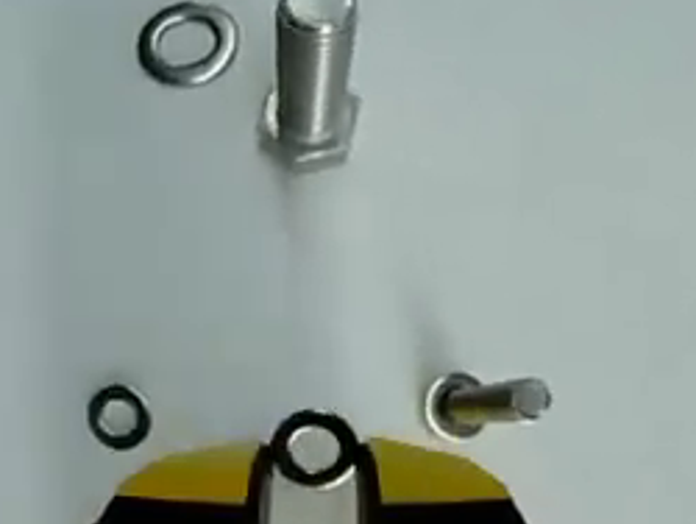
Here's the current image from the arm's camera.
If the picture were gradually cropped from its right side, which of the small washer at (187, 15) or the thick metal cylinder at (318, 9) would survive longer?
the small washer

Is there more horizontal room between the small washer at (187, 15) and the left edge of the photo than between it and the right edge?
no

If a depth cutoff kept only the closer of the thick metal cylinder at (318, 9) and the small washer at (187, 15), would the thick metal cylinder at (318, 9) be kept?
yes

